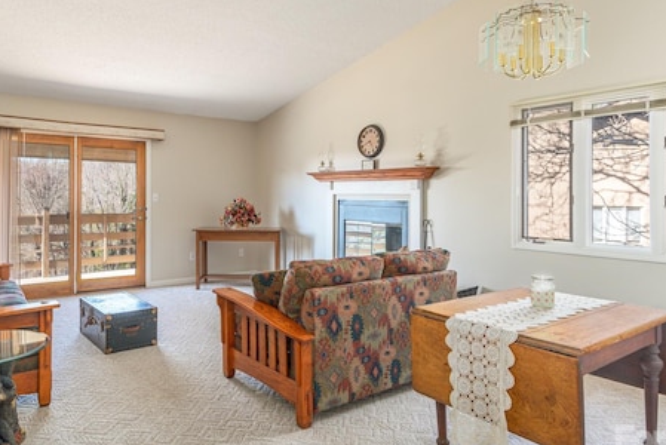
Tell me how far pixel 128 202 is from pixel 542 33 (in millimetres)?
4804

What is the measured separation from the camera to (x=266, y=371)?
2.77 m

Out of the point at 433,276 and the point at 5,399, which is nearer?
the point at 5,399

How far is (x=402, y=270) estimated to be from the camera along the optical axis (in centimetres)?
292

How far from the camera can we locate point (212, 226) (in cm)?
632

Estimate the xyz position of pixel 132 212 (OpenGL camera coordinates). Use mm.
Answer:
(-2405, 117, -5655)

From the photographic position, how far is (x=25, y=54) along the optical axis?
3.95m

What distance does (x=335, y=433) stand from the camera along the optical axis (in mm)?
2451

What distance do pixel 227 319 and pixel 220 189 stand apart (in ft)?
11.8

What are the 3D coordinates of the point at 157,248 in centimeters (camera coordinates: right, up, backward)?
(-216, -32, -584)

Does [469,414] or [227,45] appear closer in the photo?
[469,414]

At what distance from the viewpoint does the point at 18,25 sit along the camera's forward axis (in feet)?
11.6

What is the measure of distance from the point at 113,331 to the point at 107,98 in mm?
2886

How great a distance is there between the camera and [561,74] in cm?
365

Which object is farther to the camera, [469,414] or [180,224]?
[180,224]

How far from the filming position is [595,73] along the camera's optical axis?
3.50 meters

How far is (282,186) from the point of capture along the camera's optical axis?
625cm

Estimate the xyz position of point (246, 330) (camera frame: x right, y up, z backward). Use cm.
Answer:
(-53, -65, -297)

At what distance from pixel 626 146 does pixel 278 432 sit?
9.64 ft

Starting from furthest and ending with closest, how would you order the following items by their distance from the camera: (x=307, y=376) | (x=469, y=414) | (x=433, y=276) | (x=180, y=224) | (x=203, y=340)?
(x=180, y=224) → (x=203, y=340) → (x=433, y=276) → (x=307, y=376) → (x=469, y=414)

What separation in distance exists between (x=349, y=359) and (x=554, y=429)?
45.0 inches

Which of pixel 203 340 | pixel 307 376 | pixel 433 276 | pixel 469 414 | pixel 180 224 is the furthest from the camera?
pixel 180 224

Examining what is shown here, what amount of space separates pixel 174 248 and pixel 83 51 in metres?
2.68
